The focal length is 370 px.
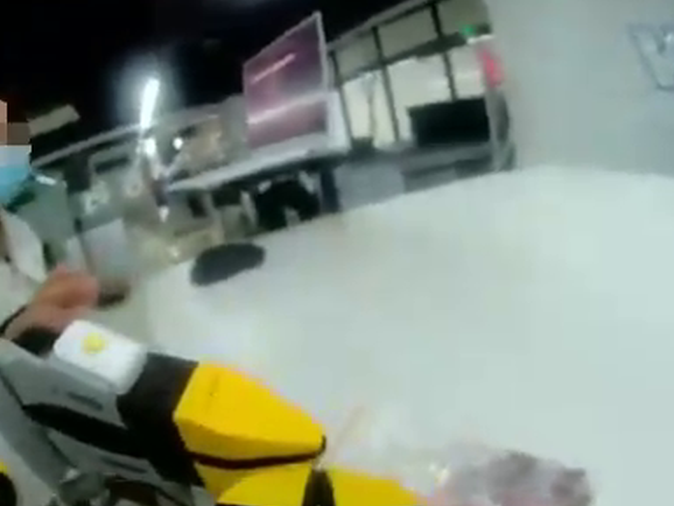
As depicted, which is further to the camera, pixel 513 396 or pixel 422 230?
pixel 422 230

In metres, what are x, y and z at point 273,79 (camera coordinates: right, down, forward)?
(-0.125, -0.368, 0.712)

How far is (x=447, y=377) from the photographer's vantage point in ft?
0.626

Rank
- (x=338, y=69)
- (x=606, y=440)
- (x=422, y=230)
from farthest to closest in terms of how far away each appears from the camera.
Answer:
1. (x=338, y=69)
2. (x=422, y=230)
3. (x=606, y=440)

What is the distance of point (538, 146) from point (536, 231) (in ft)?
8.286

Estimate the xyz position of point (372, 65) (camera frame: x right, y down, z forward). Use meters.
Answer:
(0.474, -2.391, 4.272)

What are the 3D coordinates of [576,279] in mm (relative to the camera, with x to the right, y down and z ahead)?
(210, 16, 274)

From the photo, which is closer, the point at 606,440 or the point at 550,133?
the point at 606,440

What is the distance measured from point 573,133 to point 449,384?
279.0 centimetres

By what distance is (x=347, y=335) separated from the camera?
0.255 metres

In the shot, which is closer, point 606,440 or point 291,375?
point 606,440

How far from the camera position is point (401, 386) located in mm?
190

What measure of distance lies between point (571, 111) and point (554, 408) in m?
2.803

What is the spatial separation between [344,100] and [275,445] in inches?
204.03

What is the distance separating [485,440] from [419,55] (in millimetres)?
4355

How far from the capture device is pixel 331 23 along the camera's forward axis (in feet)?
13.604

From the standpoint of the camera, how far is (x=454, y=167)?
247.7 centimetres

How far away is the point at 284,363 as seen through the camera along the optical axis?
9.17 inches

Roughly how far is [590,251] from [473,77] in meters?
3.681

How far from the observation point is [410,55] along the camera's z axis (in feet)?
12.450

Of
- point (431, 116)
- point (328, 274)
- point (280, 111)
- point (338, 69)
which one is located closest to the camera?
point (328, 274)

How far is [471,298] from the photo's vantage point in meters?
0.277

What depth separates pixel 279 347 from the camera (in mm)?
255
